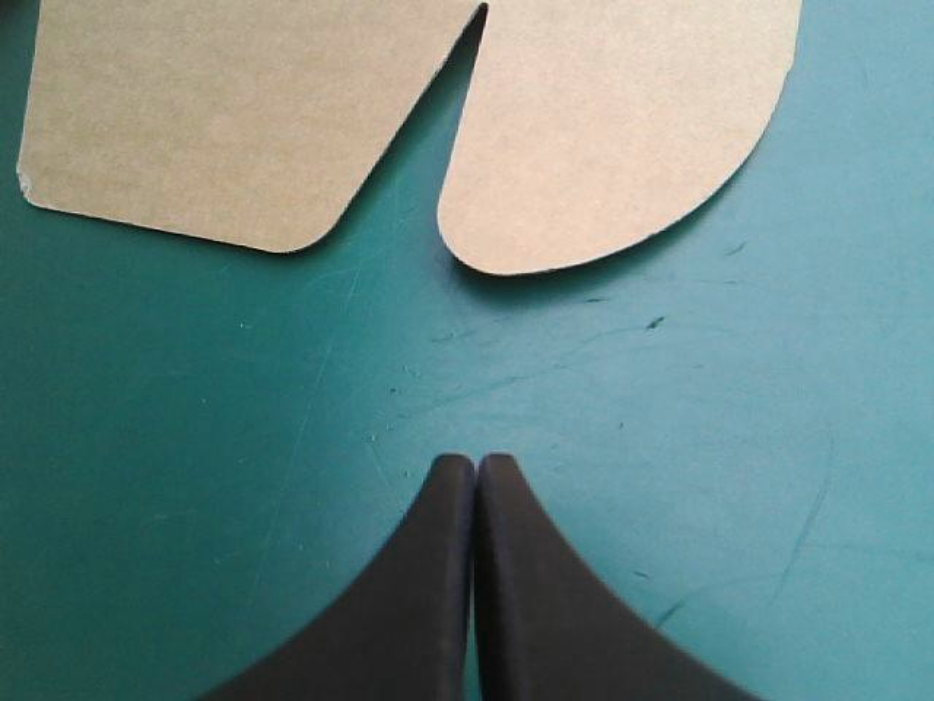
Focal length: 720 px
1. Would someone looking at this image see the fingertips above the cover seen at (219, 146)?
no
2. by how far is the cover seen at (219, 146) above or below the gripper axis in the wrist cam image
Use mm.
up 40
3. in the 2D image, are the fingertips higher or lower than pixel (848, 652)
higher
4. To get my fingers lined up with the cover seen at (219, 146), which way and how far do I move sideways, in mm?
left 85
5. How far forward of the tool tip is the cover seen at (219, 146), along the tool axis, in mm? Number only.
146
